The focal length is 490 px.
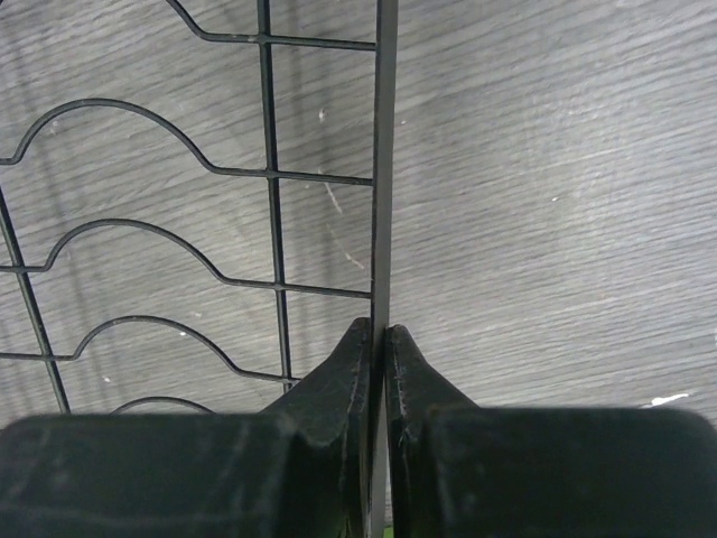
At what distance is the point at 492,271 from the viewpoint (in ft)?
0.560

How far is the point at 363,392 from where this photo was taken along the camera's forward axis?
0.299 ft

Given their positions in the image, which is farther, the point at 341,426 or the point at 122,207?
the point at 122,207

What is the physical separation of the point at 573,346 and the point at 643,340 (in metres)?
0.026

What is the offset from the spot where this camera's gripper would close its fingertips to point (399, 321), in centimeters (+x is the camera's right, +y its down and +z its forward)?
(0.9, 0.0, 3.4)

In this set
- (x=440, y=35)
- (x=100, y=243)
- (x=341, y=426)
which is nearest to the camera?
(x=341, y=426)

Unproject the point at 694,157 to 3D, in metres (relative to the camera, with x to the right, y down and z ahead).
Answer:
(0.108, -0.036, 0.148)

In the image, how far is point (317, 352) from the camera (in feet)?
0.631

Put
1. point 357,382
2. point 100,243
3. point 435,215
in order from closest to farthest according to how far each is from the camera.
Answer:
point 357,382 < point 435,215 < point 100,243

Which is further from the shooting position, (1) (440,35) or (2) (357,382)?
(1) (440,35)

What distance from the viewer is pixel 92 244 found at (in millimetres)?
187

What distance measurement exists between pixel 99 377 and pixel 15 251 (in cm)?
5.9

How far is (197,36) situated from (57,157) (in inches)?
2.68

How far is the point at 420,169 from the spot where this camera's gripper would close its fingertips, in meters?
0.056

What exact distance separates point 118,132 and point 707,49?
18.9 centimetres

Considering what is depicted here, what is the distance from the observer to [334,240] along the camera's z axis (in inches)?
6.85

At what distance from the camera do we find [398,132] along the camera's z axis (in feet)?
0.517

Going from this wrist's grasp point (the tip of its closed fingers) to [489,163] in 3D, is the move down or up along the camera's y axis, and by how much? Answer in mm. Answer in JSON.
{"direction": "up", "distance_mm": 55}

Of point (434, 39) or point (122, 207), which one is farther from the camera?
point (122, 207)

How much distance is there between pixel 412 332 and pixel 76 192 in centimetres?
13.2

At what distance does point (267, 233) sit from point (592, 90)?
11.7 centimetres

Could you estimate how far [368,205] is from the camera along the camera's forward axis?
16.8 cm

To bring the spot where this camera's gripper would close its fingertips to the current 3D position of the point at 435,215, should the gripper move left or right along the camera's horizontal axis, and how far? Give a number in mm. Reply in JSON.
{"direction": "right", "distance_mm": 20}

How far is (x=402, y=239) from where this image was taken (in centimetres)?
17.1

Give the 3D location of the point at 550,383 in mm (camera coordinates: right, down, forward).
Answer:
(75, 45, 184)

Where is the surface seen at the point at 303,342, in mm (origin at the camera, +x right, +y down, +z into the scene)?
(-21, 29, 191)

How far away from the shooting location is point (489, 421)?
33 mm
